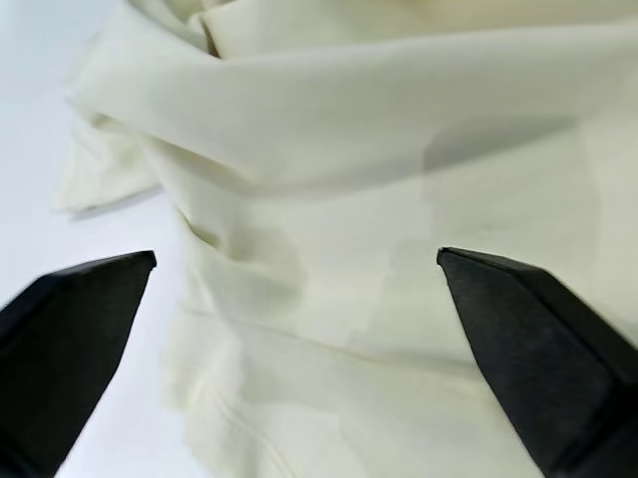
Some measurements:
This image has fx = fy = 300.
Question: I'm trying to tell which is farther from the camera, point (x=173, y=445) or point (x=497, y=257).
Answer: point (x=173, y=445)

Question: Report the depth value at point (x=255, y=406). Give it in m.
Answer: 0.127 m

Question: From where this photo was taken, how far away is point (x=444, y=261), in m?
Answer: 0.094 m

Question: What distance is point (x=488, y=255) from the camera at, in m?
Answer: 0.085 m

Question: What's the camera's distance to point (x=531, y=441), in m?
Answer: 0.063 m

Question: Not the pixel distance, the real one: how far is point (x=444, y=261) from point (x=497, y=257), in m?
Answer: 0.016 m

